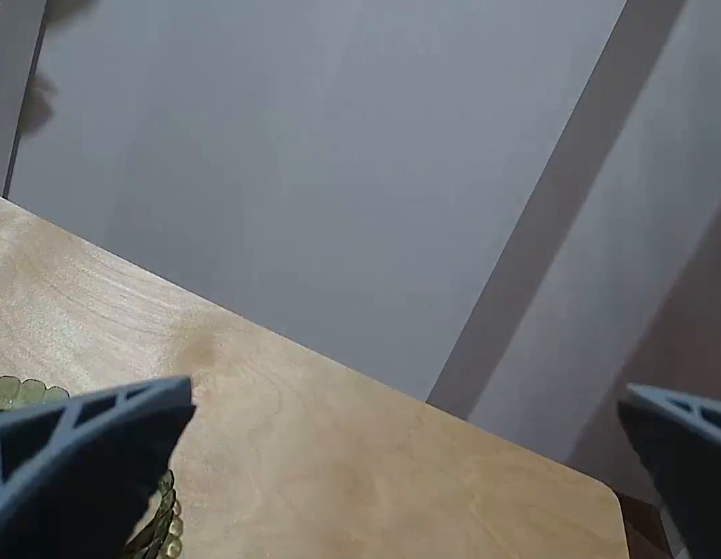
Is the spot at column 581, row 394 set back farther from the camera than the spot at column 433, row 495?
yep
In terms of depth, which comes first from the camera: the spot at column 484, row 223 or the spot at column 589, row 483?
the spot at column 589, row 483
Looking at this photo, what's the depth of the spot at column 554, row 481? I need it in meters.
roughly 0.51 m
